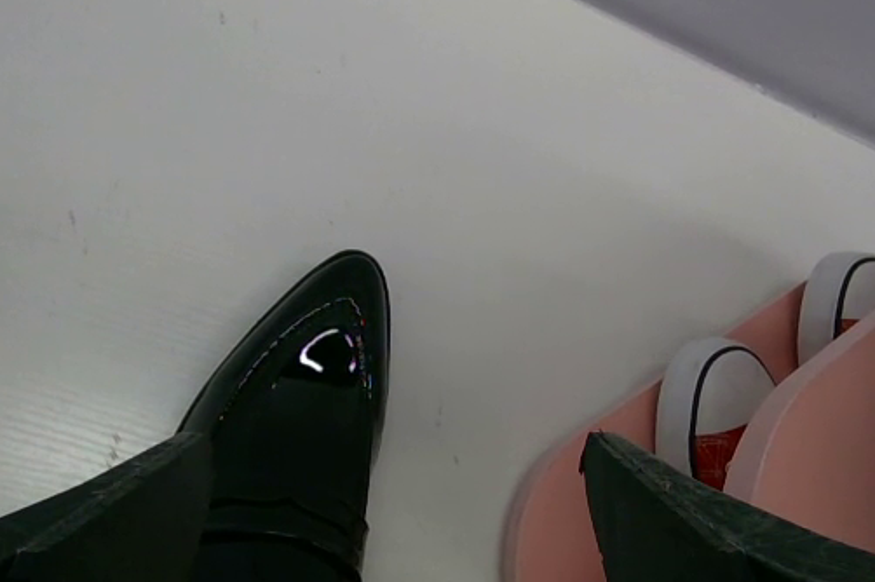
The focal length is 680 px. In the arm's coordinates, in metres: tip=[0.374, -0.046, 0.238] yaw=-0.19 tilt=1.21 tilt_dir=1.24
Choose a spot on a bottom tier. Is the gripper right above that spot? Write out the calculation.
Bottom tier: at (558, 535)
Spot straight below the gripper: (293, 508)
Error right in the picture: about 0.152 m
Error up in the picture: about -0.006 m
Picture right, in the arm's axes = (cos(yaw), sin(yaw)) = (cos(-0.19), sin(-0.19)) = (0.982, -0.189)
Picture up, in the arm's axes = (-sin(yaw), cos(yaw)) = (0.189, 0.982)
Move = error right * picture right + error up * picture up = 0.152 * (0.982, -0.189) + (-0.006) * (0.189, 0.982) = (0.148, -0.035) m
Goal = tip + move = (0.374, -0.046) + (0.148, -0.035) = (0.522, -0.081) m
Length of the move = sqrt(0.148^2 + (-0.035)^2) = 0.152 m
Lined up (within 0.02 m)? 0.152 >= 0.02, so no
